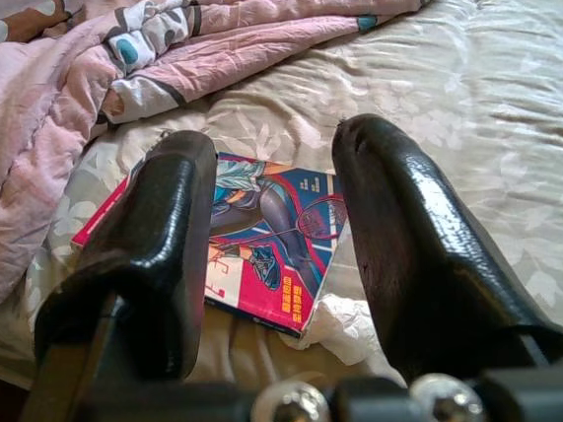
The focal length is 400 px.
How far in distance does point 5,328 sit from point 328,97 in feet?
1.366

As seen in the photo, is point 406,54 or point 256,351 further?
point 406,54

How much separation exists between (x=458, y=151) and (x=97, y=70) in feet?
1.291

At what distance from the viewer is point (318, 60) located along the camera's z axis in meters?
0.548

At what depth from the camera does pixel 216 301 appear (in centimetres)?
30.1

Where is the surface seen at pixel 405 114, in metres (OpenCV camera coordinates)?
(0.146, -0.113, 0.470)

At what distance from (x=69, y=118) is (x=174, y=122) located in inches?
4.55

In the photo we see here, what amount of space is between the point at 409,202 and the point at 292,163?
0.351m

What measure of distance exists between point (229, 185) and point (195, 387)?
0.325 m

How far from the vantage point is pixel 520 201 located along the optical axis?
1.248 feet

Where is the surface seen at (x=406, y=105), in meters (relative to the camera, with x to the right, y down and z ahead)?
(0.151, -0.127, 0.482)

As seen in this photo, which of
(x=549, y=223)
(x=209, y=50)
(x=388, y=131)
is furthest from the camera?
(x=209, y=50)

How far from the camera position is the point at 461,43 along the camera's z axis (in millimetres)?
583

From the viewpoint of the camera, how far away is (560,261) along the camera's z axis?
1.105ft

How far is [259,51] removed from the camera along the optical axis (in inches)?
20.32

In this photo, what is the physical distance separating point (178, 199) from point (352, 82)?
49.0cm

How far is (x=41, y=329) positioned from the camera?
2.51 inches

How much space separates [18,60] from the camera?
39.4 cm

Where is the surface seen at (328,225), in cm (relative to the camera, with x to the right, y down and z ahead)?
(3.9, 1.2, 33.8)

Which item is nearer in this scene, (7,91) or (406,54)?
(7,91)

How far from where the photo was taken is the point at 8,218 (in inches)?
12.76

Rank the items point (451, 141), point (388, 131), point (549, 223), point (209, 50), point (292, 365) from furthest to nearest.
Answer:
1. point (209, 50)
2. point (451, 141)
3. point (549, 223)
4. point (292, 365)
5. point (388, 131)
